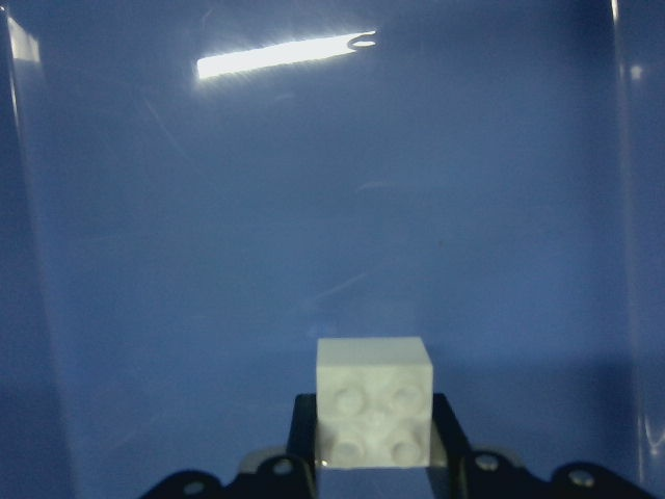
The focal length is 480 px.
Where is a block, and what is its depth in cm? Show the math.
Location: (375, 390)
Endpoints: (375, 338), (375, 467)
Size in the image = 467 − 338 = 129 px
Physical size ≈ 3.6 cm
Distance from the camera = focal length × physical size ÷ size in the image = 480 × 3.6 ÷ 129 = 13.4 cm
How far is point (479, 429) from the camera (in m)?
0.174
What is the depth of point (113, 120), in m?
0.179
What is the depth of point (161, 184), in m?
0.180
